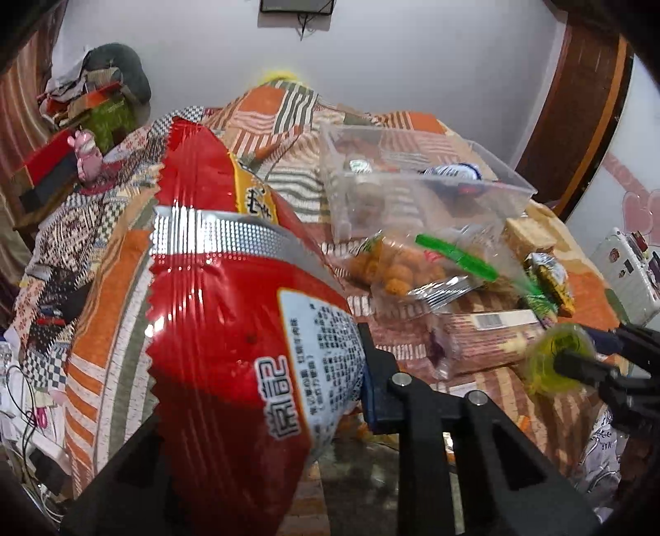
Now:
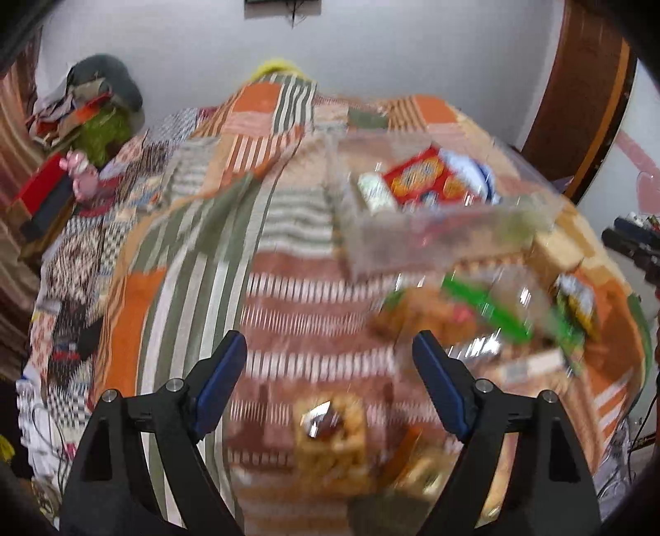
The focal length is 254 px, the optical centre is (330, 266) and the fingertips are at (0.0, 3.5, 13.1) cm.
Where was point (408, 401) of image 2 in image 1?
[383, 342]
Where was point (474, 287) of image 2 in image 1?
[444, 237]
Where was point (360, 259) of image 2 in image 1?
[343, 220]
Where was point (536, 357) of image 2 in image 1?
[509, 312]
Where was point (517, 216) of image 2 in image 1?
[487, 192]
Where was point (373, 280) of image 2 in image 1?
[353, 242]
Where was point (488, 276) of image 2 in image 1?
[458, 231]
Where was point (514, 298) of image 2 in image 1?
[482, 250]
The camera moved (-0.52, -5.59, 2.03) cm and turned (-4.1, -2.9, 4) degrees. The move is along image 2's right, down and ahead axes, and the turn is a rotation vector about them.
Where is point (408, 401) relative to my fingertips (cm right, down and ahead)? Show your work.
In image 1: (383, 342)
Lens distortion: too large to triangulate
Estimated depth ≈ 15.6 cm
Right of the camera ≈ 5.5 cm
Down from the camera ≈ 9.6 cm
Offset = (right, down, depth) − fingertips = (5.5, 9.6, 15.6) − (0.0, 3.5, 13.1) = (5.5, 6.1, 2.5) cm
Is that point where the fingertips would close? no
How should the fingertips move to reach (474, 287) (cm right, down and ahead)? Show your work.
In image 1: (444, 237)
Lens distortion: too large to triangulate
Estimated depth ≈ 16.1 cm
Right of the camera ≈ 10.3 cm
Down from the camera ≈ 1.5 cm
Offset = (right, down, depth) − fingertips = (10.3, 1.5, 16.1) − (0.0, 3.5, 13.1) = (10.3, -2.0, 3.0) cm
Is that point where the fingertips would close? no
